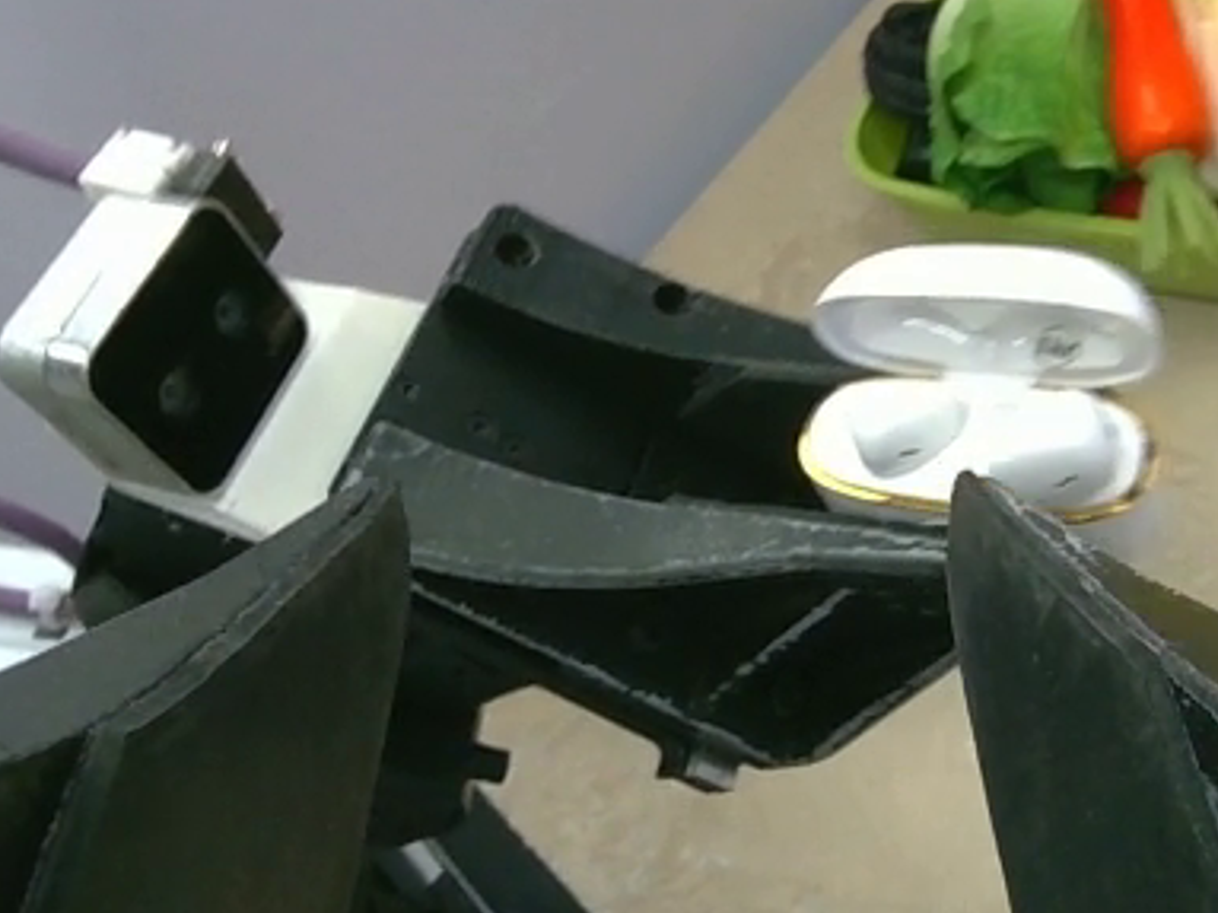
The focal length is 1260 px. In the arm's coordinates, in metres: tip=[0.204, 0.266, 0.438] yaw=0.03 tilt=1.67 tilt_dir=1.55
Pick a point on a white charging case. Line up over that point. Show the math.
White charging case: pixel (1000, 348)
Spot straight below the gripper: below the image
Offset right in the image ≈ 0.036 m
Offset up in the image ≈ 0.042 m
Image right, in the arm's axes = (cos(yaw), sin(yaw)) = (cos(0.03), sin(0.03)) = (1.000, 0.030)
Image up, in the arm's axes = (-sin(yaw), cos(yaw)) = (-0.030, 1.000)
Move = offset right × image right + offset up × image up = 0.036 × (1.000, 0.030) + 0.042 × (-0.030, 1.000) = (0.035, 0.043) m
Target = tip + move = (0.204, 0.266) + (0.035, 0.043) = (0.239, 0.309) m
Distance to move = √(0.035² + 0.043²) = 0.055 m
Lined up already (within 0.02 m)? 0.055 ≥ 0.02, so no
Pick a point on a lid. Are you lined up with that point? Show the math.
Lid: pixel (930, 310)
Spot straight below the gripper: below the image
Offset right in the image ≈ 0.028 m
Offset up in the image ≈ 0.045 m
Image right, in the arm's axes = (cos(yaw), sin(yaw)) = (cos(0.03), sin(0.03)) = (1.000, 0.030)
Image up, in the arm's axes = (-sin(yaw), cos(yaw)) = (-0.030, 1.000)
Move = offset right × image right + offset up × image up = 0.028 × (1.000, 0.030) + 0.045 × (-0.030, 1.000) = (0.027, 0.046) m
Target = tip + move = (0.204, 0.266) + (0.027, 0.046) = (0.231, 0.312) m
Distance to move = √(0.027² + 0.046²) = 0.053 m
Lined up (within 0.02 m)? 0.053 ≥ 0.02, so no
